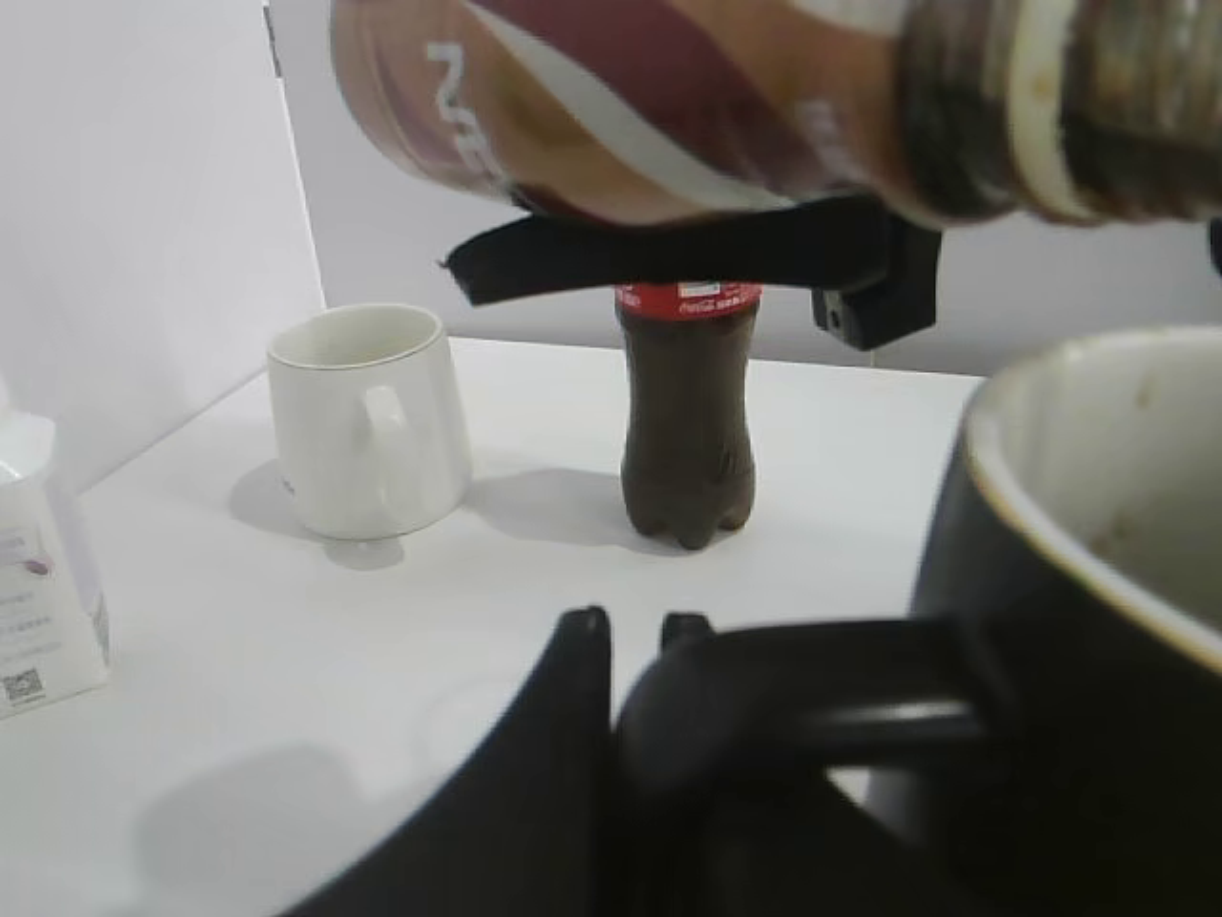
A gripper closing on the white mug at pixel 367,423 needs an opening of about 9 centimeters.
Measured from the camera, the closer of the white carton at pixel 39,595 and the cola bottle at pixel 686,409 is the white carton.
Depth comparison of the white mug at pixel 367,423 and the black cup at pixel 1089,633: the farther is the white mug.
